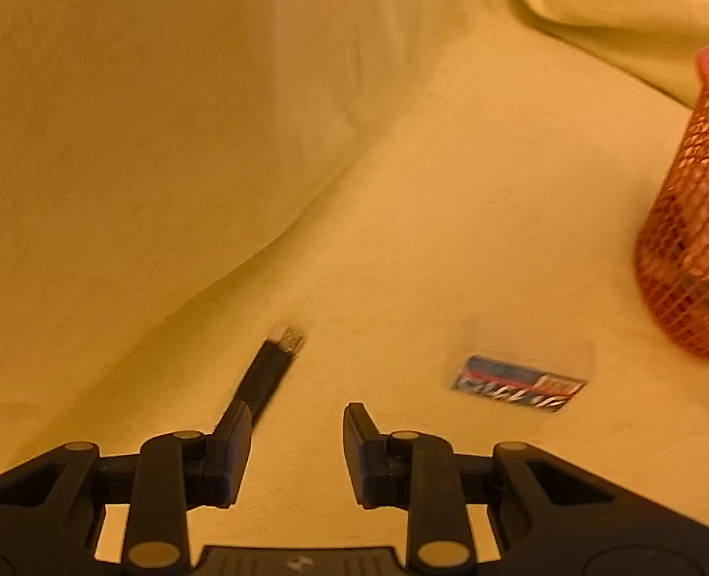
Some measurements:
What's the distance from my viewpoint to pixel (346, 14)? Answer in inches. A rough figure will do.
12

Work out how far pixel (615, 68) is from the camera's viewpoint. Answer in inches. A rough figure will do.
22

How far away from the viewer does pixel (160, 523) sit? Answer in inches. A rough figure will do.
3

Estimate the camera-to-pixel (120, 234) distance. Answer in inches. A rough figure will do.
9

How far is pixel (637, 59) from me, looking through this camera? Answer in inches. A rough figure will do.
22

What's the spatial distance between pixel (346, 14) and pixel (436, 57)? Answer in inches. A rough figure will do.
8

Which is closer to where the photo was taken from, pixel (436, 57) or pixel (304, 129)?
pixel (304, 129)

